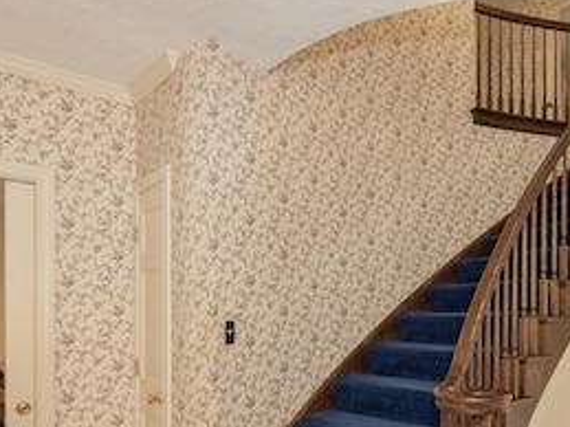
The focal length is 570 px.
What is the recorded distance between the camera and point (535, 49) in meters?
5.06

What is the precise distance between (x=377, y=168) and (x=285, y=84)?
859mm

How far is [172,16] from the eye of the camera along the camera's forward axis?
8.97 feet

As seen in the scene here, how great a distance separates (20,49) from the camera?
3114 mm

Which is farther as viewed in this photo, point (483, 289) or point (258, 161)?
point (258, 161)

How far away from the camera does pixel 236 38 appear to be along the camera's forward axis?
286 centimetres

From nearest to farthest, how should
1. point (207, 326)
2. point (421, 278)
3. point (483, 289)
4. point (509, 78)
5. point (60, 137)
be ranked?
1. point (483, 289)
2. point (207, 326)
3. point (60, 137)
4. point (421, 278)
5. point (509, 78)

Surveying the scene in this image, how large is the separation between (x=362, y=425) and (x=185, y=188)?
4.98 ft

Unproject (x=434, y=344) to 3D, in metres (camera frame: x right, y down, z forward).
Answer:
(0.97, 0.84, 3.45)

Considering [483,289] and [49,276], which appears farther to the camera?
[49,276]

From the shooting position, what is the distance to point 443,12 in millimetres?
4415

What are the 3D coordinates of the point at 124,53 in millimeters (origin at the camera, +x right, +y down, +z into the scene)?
(-734, -734, 3110)

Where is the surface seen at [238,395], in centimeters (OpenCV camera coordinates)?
(-22, 94, 286)

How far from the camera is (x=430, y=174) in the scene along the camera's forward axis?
13.4ft

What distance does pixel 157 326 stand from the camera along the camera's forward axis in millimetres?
3068

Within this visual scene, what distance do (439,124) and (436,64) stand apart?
1.42ft

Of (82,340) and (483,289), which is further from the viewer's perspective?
(82,340)

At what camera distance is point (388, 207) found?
3797 mm

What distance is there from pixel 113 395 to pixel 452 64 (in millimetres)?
3288

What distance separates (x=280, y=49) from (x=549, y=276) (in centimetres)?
180

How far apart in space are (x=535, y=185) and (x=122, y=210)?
2.21m

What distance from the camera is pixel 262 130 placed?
3.15 meters

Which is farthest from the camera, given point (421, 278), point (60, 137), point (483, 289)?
point (421, 278)
